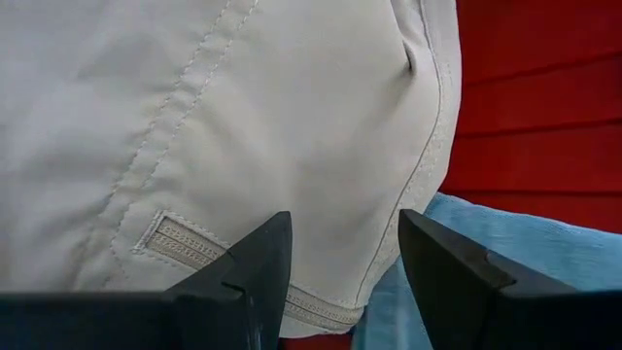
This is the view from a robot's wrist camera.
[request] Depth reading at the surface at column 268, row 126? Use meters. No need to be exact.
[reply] I'd say 0.11 m.
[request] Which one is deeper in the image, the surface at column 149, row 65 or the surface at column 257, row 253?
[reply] The surface at column 149, row 65, by depth.
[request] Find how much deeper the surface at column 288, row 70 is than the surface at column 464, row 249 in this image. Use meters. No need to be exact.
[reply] About 0.04 m.
